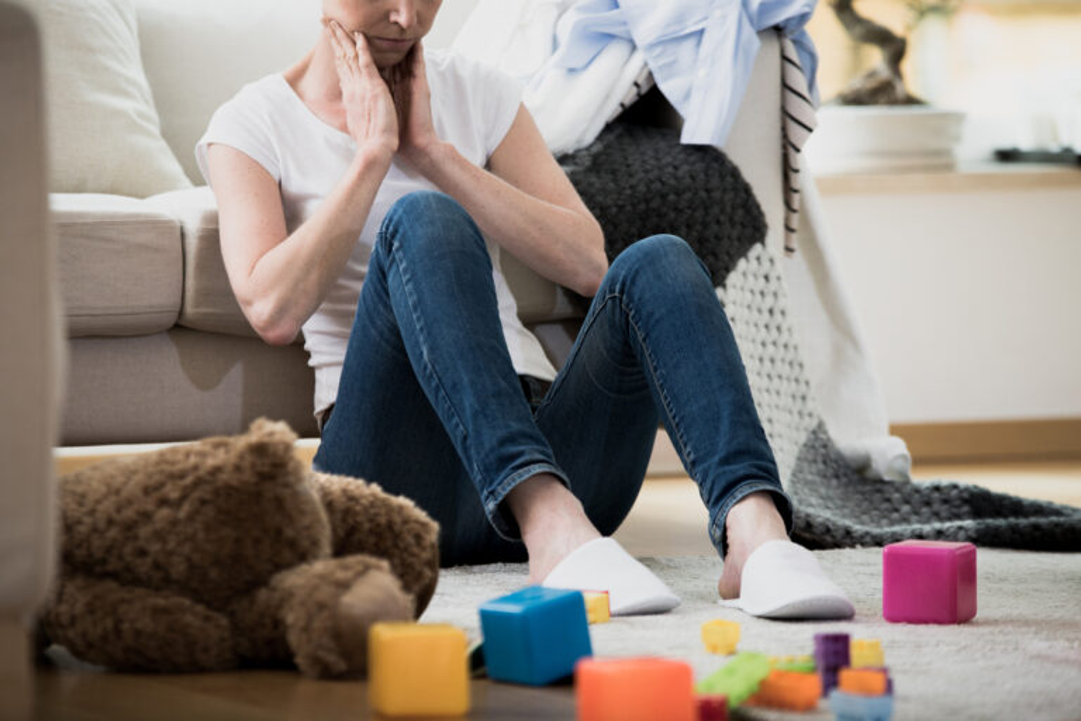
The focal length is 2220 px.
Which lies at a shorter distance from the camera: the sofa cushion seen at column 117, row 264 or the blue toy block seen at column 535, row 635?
The blue toy block
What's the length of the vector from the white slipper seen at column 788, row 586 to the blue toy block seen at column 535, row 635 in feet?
Roughly 1.4 ft
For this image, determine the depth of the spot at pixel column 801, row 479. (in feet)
Roughly 12.5 ft
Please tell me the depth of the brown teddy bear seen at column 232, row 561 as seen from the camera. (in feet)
Roughly 8.0 ft
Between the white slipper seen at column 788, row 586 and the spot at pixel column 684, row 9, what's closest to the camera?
The white slipper seen at column 788, row 586
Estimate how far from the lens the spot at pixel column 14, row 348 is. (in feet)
Roughly 7.1 ft
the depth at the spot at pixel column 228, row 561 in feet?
Roughly 8.0 ft
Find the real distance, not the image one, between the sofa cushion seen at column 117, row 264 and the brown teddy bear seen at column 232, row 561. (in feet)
Roughly 3.7 ft
